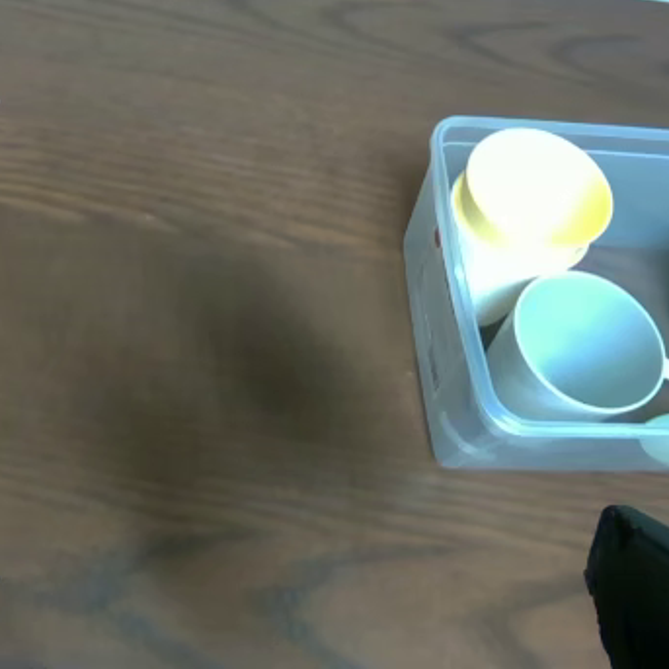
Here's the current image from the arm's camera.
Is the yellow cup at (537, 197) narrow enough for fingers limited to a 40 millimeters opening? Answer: No
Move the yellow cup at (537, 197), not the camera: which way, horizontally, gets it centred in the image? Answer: left
